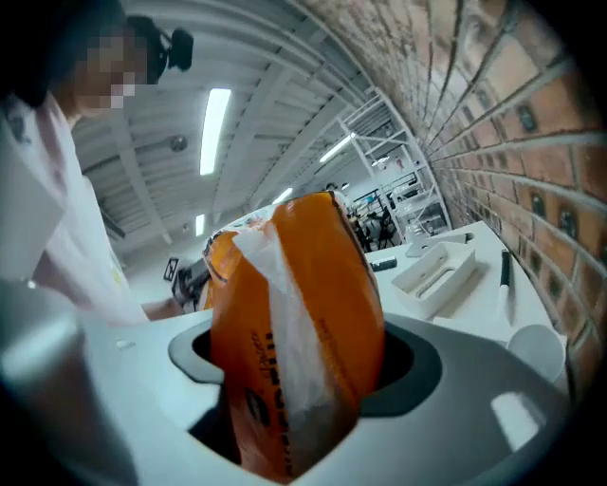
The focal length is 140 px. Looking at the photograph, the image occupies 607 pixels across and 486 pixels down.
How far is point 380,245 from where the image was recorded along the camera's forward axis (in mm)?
1725

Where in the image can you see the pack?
[299,312]

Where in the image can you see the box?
[221, 254]

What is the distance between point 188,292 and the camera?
0.213 meters
